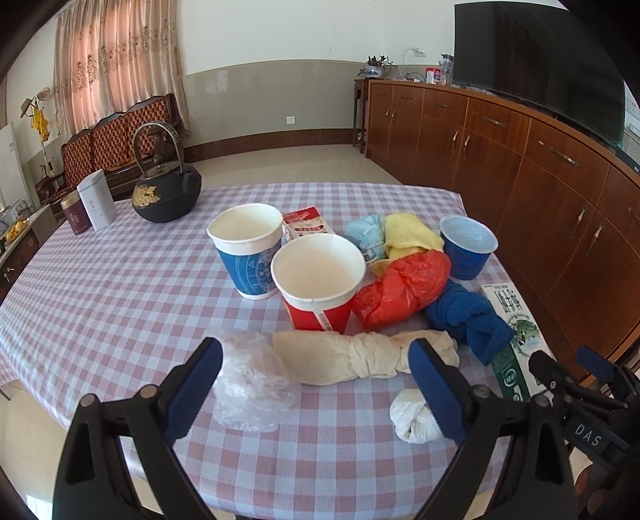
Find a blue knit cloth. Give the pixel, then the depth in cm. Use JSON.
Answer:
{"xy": [468, 320], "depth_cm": 16.9}

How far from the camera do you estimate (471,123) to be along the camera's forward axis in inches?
32.14

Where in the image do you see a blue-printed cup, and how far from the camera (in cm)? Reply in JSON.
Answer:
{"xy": [248, 251], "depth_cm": 20.8}

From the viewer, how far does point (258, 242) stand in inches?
8.00

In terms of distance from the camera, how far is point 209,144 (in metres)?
2.154

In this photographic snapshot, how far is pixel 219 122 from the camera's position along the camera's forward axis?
2027mm

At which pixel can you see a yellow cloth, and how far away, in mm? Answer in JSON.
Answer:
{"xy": [407, 236], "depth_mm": 253}

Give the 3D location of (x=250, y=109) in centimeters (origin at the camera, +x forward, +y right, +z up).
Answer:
(200.7, -62.4, 164.1)

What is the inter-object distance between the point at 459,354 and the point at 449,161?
49.51 inches

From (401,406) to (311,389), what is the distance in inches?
2.92

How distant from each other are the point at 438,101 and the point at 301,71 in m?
1.564

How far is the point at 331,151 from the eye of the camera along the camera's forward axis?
7.393 feet

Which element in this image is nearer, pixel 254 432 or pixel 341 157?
pixel 254 432

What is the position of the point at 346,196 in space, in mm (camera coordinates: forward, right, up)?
(438, 64, 142)

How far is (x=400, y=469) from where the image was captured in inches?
5.08

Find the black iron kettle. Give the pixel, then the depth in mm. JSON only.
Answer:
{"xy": [166, 192], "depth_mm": 348}

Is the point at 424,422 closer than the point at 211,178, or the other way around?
the point at 424,422

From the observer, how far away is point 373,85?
1554 millimetres

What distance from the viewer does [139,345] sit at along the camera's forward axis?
0.692 ft

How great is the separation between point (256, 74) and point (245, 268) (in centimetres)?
250.9

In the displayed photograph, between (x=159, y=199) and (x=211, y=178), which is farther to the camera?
(x=211, y=178)

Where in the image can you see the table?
(100, 288)

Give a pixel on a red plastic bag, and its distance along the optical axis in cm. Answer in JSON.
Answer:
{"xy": [404, 291], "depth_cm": 19.4}
